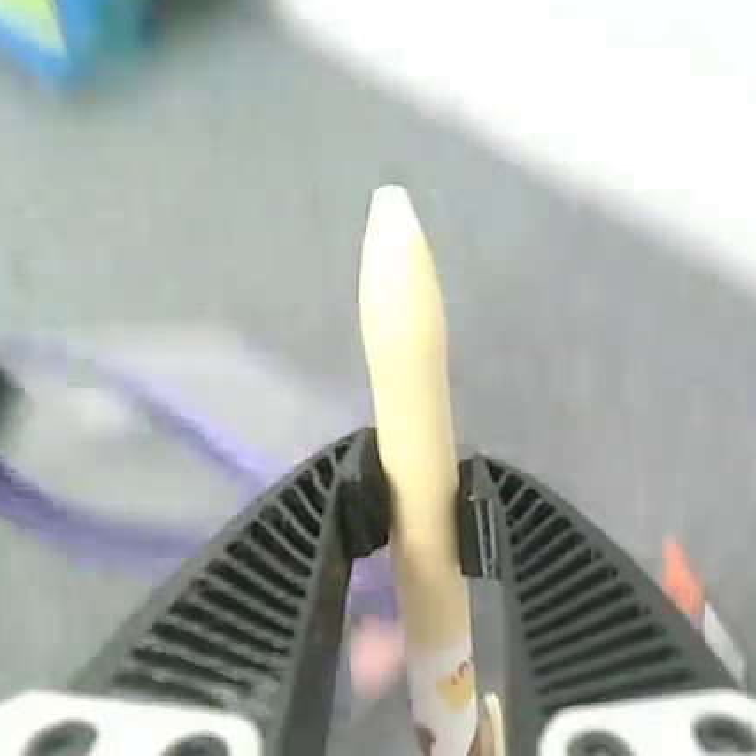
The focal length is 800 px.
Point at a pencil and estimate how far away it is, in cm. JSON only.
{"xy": [401, 351], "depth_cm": 10.8}
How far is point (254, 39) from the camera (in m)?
0.574
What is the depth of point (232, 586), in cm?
9.2
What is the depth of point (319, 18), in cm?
57.5
